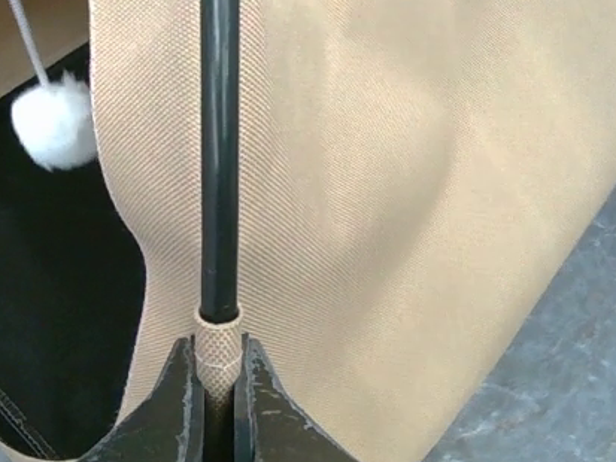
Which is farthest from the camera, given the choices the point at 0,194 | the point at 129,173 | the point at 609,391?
the point at 0,194

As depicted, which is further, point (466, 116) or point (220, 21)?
point (466, 116)

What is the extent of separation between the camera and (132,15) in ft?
0.41

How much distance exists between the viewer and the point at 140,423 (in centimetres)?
8.8

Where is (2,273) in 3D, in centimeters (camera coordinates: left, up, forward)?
(19.7, -2.7, 39.3)

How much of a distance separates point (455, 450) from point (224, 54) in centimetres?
30.4

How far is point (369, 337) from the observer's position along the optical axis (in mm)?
205

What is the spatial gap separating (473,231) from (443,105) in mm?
47

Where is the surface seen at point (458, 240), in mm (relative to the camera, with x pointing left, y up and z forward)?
(-52, -4, 233)

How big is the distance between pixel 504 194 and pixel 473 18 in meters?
0.06

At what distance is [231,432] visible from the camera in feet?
0.29

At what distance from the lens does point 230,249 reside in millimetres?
117

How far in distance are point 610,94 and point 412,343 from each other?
128mm

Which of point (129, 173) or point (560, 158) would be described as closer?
point (129, 173)

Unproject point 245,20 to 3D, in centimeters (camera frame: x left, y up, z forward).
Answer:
(1.4, 4.4, 13.8)

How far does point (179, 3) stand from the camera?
12.8cm

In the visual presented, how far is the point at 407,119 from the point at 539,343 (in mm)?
232

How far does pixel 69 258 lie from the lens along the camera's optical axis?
1.314 ft

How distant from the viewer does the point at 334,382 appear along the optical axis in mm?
193

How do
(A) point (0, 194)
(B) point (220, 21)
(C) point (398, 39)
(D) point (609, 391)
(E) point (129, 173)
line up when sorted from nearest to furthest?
(B) point (220, 21) < (E) point (129, 173) < (C) point (398, 39) < (D) point (609, 391) < (A) point (0, 194)

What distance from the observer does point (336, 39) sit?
0.587ft

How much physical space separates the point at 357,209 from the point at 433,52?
0.07 m
